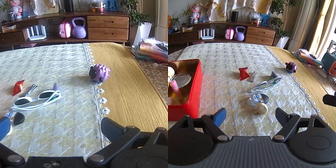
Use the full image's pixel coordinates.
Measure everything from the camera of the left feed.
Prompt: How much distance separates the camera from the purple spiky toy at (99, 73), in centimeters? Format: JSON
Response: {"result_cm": 37.4}

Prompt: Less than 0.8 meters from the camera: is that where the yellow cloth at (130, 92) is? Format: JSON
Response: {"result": true}

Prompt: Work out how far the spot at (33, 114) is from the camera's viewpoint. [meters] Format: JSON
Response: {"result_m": 0.302}

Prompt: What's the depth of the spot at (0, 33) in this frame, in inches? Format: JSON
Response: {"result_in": 63.8}

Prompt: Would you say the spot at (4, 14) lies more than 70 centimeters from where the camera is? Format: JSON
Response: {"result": true}

